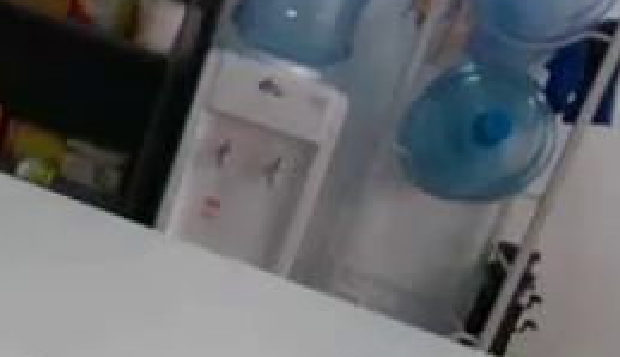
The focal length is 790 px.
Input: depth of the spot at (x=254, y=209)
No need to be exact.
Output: Around 167 centimetres.
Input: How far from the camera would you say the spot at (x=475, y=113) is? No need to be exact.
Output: I'd say 156 centimetres.
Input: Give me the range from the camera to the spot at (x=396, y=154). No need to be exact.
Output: Looks like 169 centimetres.
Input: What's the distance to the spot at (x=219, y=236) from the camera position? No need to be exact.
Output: Somewhere near 169 centimetres.
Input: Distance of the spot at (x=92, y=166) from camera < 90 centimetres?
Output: no
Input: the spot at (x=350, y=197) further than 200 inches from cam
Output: no
